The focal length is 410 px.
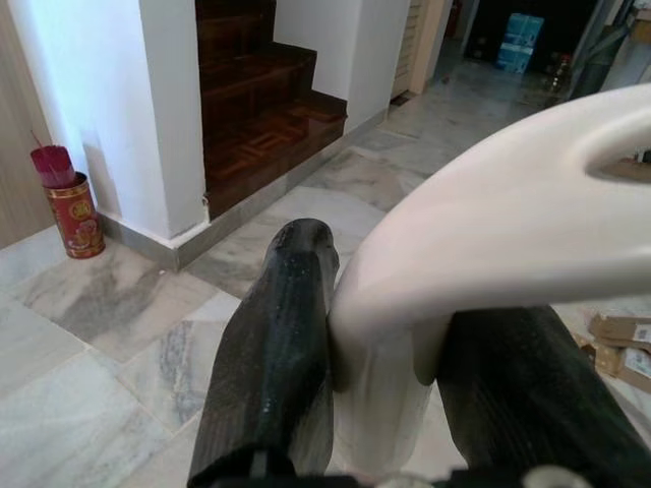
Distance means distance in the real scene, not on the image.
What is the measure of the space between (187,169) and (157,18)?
14.01 inches

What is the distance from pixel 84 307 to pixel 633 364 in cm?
141.3

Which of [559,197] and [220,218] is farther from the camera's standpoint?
[220,218]

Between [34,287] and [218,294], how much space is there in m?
0.465

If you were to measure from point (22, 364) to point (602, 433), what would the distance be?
110.4cm

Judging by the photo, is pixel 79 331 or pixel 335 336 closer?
pixel 335 336

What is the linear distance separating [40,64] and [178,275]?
630 millimetres

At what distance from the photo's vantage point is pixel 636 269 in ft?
0.208

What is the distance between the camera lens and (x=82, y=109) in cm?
103.4

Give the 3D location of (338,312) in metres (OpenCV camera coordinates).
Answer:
(0.002, 0.012, 0.070)

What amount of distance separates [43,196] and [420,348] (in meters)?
1.419

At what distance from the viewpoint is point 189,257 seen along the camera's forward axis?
118.4 centimetres

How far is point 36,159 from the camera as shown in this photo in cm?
99.2

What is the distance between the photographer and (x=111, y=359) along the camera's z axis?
36.24 inches

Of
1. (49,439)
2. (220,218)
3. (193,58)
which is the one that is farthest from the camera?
(220,218)

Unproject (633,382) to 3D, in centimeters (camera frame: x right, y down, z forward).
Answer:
(79.1, 36.7, 105.4)

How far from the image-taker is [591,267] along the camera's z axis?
65 mm

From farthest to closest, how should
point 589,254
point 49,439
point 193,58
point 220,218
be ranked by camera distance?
point 220,218 → point 193,58 → point 49,439 → point 589,254

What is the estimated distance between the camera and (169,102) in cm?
93.9

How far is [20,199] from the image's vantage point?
3.779 ft

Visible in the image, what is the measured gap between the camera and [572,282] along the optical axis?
0.219 feet

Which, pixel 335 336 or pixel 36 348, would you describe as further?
pixel 36 348

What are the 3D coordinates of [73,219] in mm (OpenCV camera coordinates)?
(-663, -55, 1079)
